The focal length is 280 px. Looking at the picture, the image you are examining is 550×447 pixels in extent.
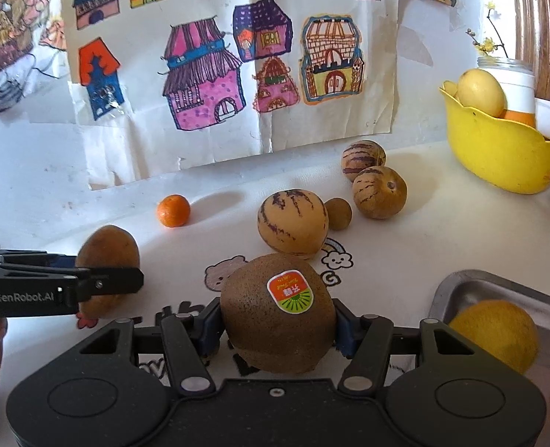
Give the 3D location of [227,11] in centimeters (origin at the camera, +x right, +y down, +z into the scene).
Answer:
(-4.4, -19.8, 19.9)

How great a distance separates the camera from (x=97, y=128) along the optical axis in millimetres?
222

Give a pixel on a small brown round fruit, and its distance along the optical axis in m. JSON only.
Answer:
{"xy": [338, 214], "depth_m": 0.226}

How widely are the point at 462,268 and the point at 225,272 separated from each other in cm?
18.9

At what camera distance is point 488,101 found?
7.79 inches

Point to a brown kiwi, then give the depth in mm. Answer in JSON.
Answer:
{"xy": [277, 315], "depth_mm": 102}

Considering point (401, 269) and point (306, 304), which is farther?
point (401, 269)

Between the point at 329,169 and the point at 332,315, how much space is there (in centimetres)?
23.5

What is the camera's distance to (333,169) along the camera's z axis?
0.315m

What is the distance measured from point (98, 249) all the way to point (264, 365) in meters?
0.137

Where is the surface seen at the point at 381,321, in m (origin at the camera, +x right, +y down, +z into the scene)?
(0.038, 0.034, 0.088)

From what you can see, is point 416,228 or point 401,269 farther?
point 416,228

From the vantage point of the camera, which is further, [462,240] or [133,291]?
[462,240]

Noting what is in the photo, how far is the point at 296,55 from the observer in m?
0.244

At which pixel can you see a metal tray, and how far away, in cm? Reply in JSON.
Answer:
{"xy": [470, 289], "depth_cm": 15.7}

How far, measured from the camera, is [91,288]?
0.129 m

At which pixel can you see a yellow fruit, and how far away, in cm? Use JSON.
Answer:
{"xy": [496, 334], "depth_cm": 8.8}

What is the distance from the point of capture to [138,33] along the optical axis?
0.184 meters

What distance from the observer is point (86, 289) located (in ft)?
0.407

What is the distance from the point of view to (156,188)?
28.1 cm

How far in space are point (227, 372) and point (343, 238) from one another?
140 mm

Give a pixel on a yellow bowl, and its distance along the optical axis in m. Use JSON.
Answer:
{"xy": [503, 153], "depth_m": 0.216}
